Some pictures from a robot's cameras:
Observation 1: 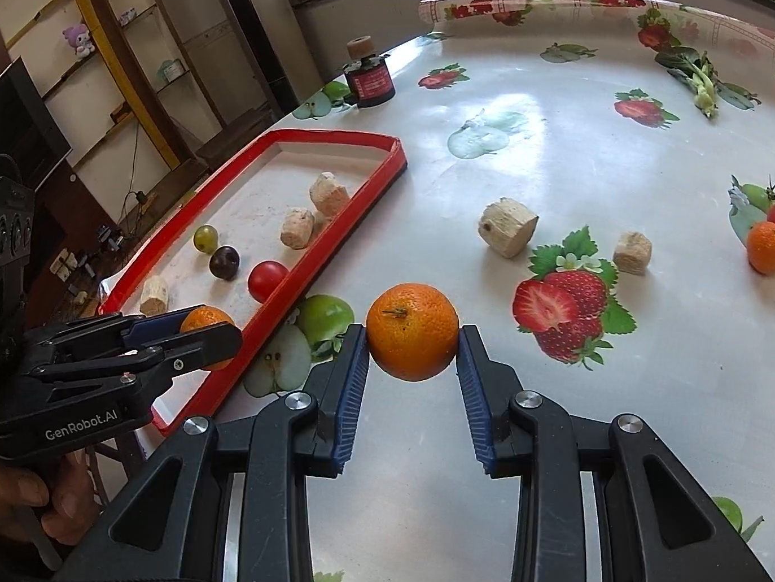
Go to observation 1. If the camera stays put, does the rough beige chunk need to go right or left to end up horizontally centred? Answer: left
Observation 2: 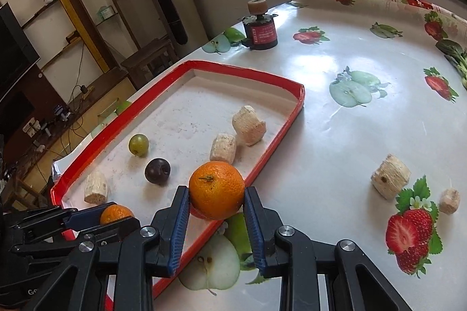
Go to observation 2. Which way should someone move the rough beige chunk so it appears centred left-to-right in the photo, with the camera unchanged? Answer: left
